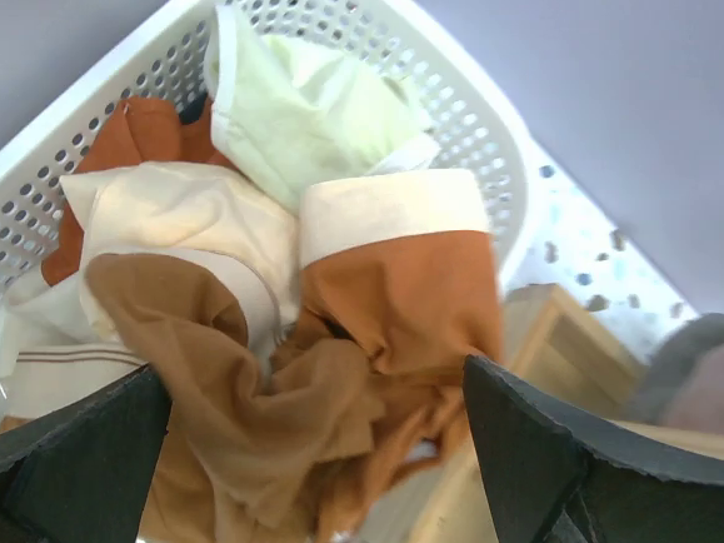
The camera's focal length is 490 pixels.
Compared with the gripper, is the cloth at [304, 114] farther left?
Yes
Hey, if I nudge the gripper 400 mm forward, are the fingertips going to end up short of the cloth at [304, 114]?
No
